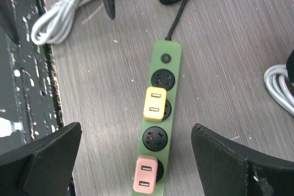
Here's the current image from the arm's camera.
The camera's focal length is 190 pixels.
[request] Verify: TCP axis passes within 40 mm of the green power strip at pixel (166, 71). (Y/N)
[reply] N.
[request] fingers to the pink adapter at pixel (144, 174) how far
Use millimeters.
[reply] Approximately 101 mm.
[request] Are the gripper fingertips closer than 66 mm to the yellow adapter at pixel (155, 104)? (Y/N)
[reply] N.
[request] Given the gripper's current pointing direction, how far ahead of the fingertips is the green power strip at pixel (166, 71), in millimeters?
[reply] Approximately 144 mm.
